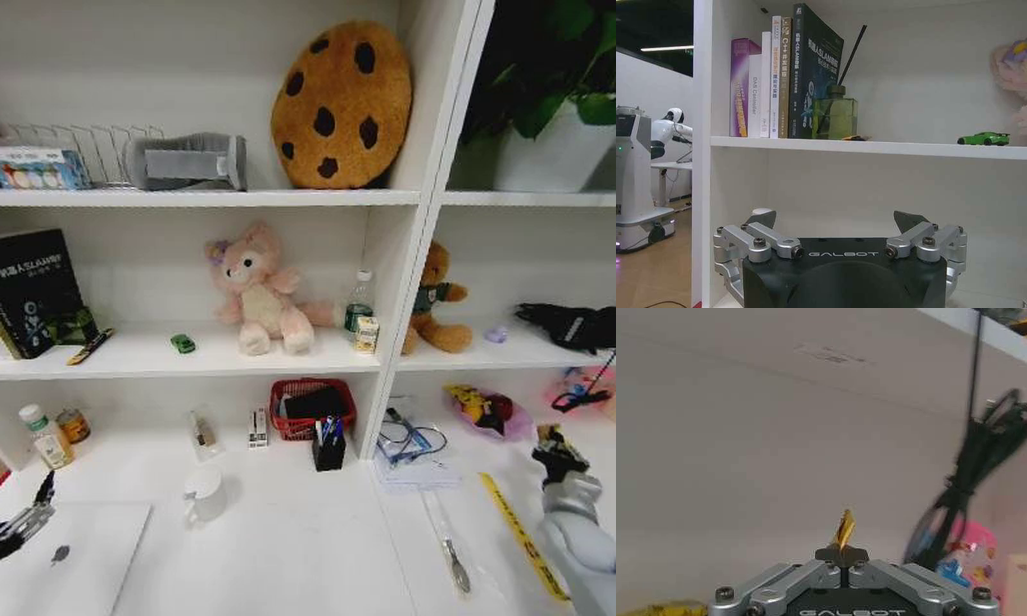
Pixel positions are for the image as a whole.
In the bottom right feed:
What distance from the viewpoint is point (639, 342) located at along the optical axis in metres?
0.408

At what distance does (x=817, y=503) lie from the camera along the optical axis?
546mm

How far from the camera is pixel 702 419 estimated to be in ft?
1.477

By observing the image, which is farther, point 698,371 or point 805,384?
point 805,384

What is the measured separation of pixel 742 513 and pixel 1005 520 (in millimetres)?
520

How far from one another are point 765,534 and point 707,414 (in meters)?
0.170

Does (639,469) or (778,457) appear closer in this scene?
(639,469)

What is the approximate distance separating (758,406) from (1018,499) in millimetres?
535

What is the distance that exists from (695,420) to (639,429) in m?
0.061

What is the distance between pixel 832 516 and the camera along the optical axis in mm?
559

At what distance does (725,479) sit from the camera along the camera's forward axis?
1.543ft

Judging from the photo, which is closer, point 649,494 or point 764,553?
point 649,494

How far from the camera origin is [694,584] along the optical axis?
45.5 centimetres

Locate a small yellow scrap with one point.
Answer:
(847, 527)

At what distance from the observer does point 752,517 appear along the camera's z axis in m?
0.492

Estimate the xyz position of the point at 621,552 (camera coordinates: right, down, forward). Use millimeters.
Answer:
(-216, 97, 411)

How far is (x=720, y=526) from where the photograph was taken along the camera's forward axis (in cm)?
46.9

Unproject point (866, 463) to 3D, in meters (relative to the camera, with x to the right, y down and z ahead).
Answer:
(0.069, 0.003, 0.592)
